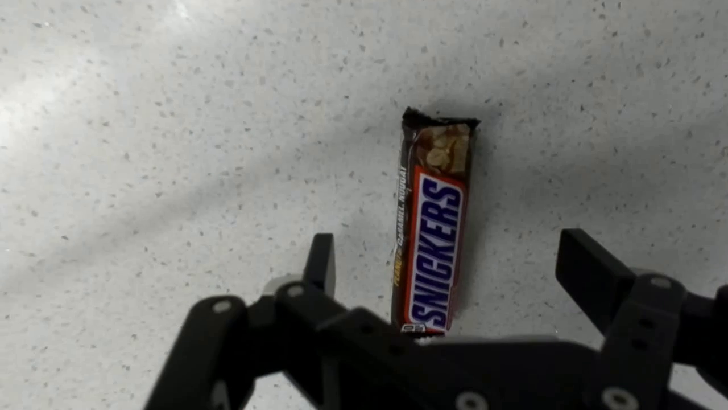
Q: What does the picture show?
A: A wrapped candy bar lies on a pale speckled surface between the dark fingers of a gripper.
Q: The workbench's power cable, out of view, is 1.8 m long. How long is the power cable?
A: The power cable is 1.8 m long.
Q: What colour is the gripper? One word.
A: Black
Q: What depth does the camera see the counter seen at 198,142 at?
A: ~19.0 centimeters
Q: Is it more than 9 centimeters from the camera to the point at 291,179? (yes/no)
A: Yes
Q: The point at 399,295 or the point at 211,302, farther from camera?
A: The point at 399,295
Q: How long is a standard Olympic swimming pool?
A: 50 metres
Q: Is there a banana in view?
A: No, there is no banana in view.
